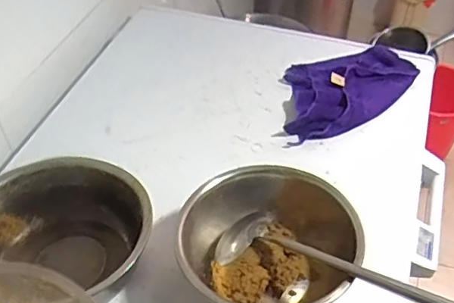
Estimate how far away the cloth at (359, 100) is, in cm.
124.8
